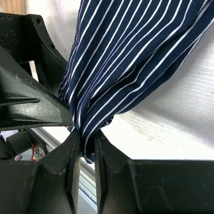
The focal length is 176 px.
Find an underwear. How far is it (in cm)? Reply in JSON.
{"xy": [138, 44], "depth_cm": 10.5}
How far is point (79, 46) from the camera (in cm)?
11.8
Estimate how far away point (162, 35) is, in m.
0.10
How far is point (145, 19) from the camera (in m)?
0.10
